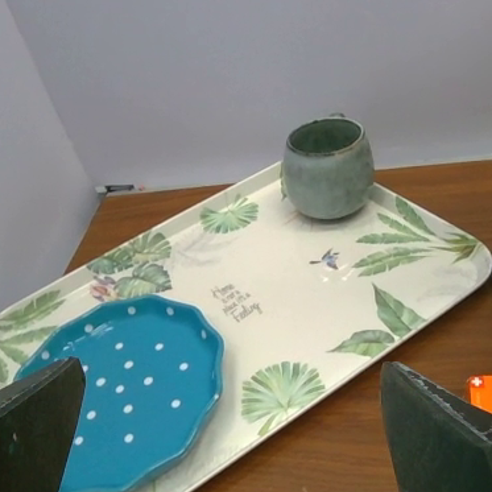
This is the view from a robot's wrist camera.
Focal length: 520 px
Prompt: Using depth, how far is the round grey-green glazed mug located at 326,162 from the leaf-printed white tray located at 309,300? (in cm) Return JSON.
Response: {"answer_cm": 13.6}

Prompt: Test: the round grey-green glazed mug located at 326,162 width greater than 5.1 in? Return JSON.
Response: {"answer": false}

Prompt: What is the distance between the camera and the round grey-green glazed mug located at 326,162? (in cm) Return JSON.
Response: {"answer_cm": 50.1}

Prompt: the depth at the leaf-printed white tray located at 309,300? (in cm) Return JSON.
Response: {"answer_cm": 48.4}

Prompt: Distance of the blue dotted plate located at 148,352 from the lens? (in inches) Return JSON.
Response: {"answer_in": 18.1}

